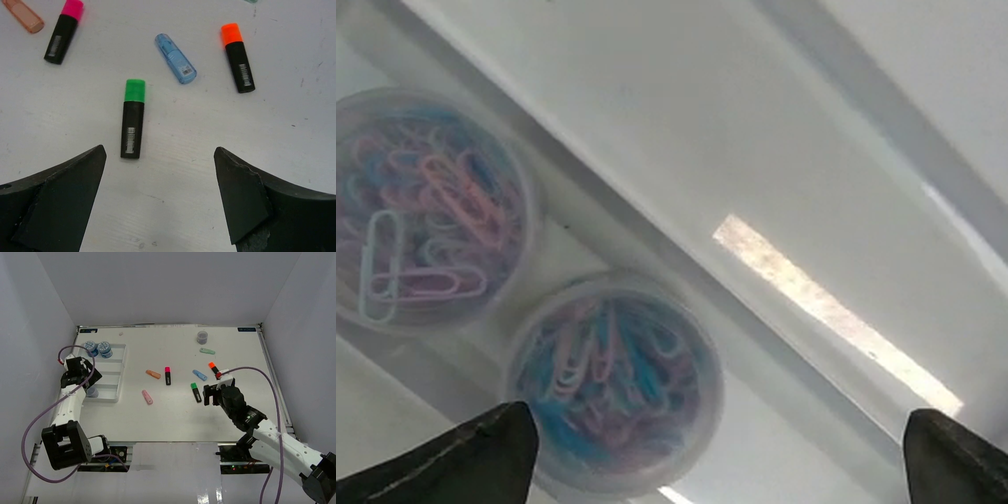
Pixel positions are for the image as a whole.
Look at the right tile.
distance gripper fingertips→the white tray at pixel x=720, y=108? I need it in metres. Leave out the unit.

0.121

